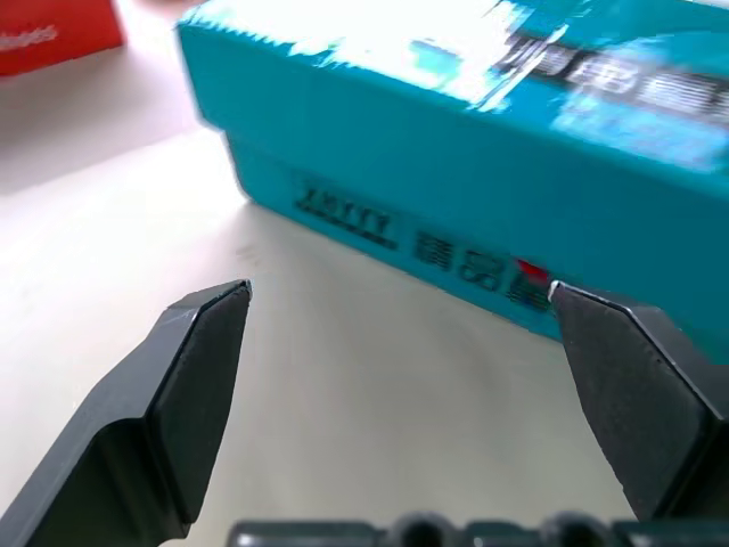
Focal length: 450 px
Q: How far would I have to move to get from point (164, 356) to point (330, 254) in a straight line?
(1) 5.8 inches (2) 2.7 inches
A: 1
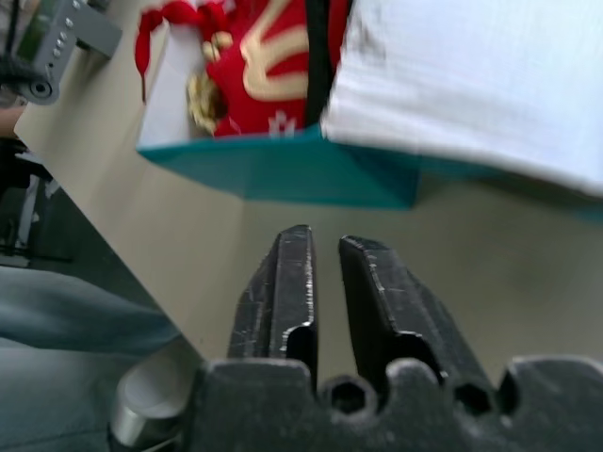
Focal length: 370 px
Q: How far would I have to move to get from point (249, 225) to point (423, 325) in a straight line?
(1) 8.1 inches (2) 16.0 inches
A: 1
